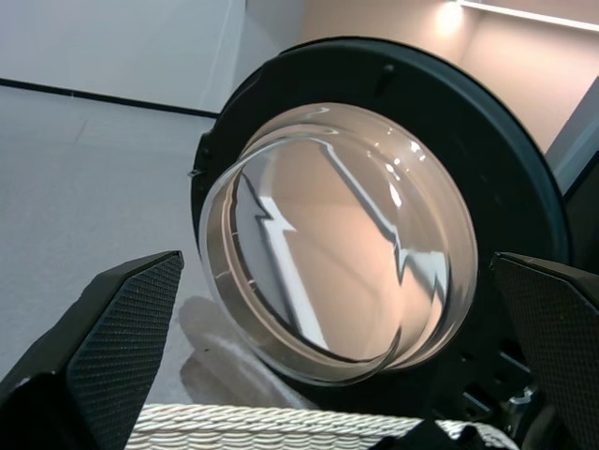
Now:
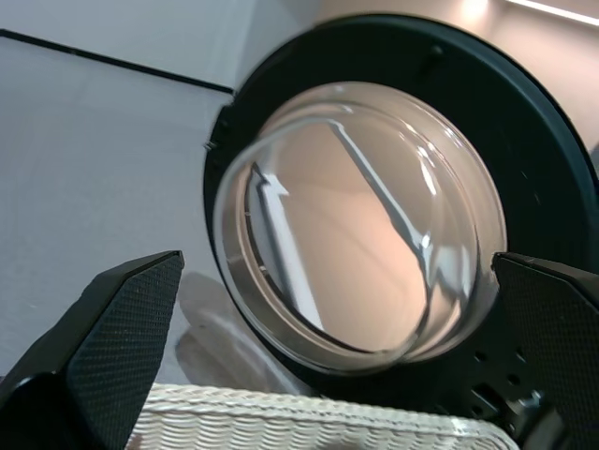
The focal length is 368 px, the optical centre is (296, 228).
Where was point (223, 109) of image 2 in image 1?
[202, 137]
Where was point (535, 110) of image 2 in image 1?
[487, 117]
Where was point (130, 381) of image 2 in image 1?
on the gripper
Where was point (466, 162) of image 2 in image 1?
[430, 171]
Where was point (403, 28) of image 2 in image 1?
[358, 51]
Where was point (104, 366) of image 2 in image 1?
on the gripper
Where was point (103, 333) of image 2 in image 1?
on the gripper
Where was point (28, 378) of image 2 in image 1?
on the gripper
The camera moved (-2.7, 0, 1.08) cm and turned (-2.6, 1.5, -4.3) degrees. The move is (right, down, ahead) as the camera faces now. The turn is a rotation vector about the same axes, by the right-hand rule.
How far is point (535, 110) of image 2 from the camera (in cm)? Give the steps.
Match in image 1: (487, 117)
Lens distortion: small
Without the rotation = (487, 117) rotated by (2.6, -1.5, 4.3) degrees = (486, 115)
Disparity in x = 486 - 535 = -49 px
Pixels from centre = 486 - 296 = 190 px
Depth = (focal length * move right - pixels from centre * move ahead) / disparity = (368 * (-2.7) - 190 * 1.08) / (-49) = (-993.6 - 205.2) / (-49) = -1198.8 / (-49) = 24.5 cm
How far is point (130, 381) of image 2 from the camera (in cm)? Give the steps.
Match in image 1: it moves with the camera, so can't triangulate
Depth ~ 8.1 cm
